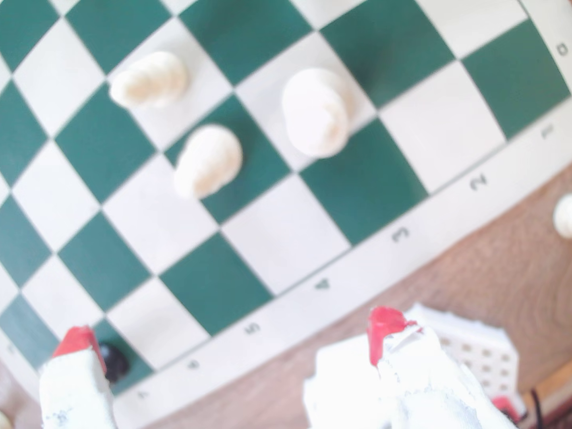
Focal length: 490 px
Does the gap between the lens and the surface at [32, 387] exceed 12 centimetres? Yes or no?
Yes
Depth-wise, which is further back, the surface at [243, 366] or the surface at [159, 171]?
The surface at [243, 366], by depth.
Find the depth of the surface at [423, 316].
It's roughly 19.5 centimetres from the lens.
